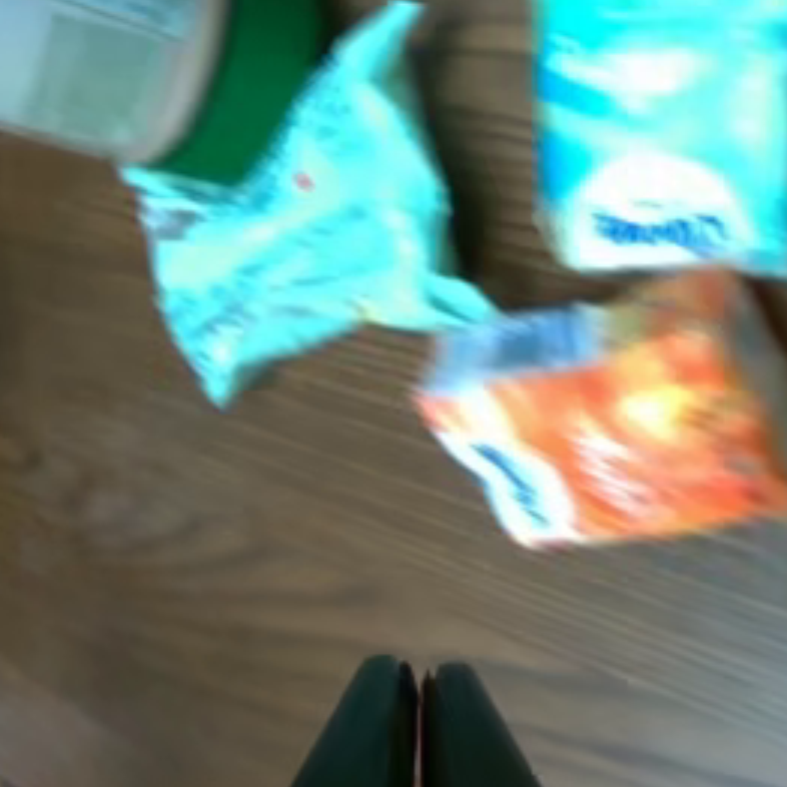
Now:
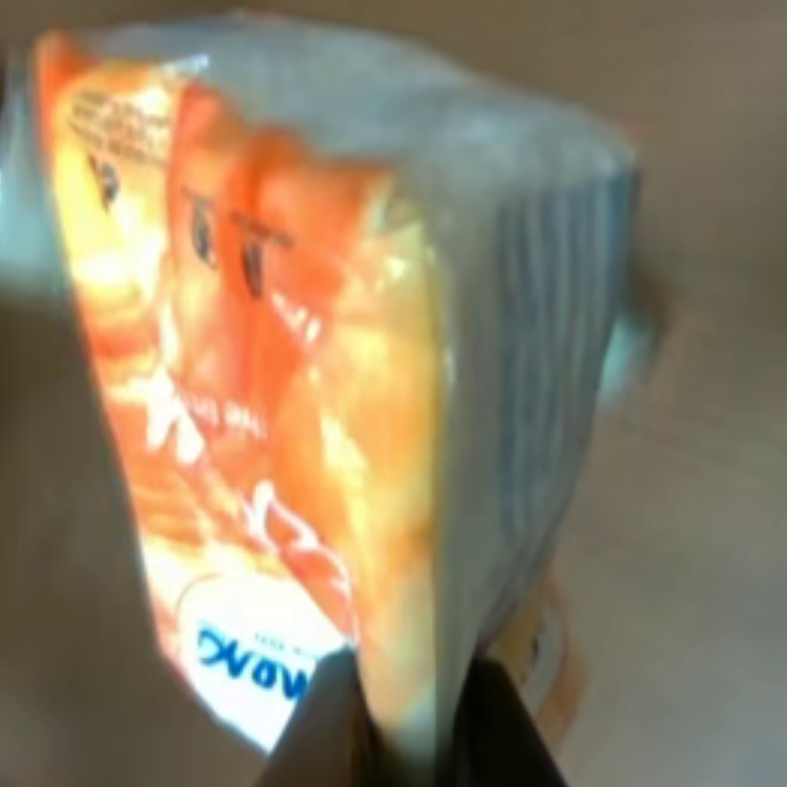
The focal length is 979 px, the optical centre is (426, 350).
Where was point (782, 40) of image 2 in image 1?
out of view
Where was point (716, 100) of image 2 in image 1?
out of view
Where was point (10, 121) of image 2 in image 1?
out of view
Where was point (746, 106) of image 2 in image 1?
out of view
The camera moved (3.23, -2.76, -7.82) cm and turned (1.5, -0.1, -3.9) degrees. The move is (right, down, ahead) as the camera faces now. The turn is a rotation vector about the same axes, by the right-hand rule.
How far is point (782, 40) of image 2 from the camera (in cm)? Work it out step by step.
In image 1: out of view, so can't triangulate
Depth: about 23.8 cm
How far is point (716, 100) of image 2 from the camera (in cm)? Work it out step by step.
In image 1: out of view, so can't triangulate
Depth: about 24.9 cm
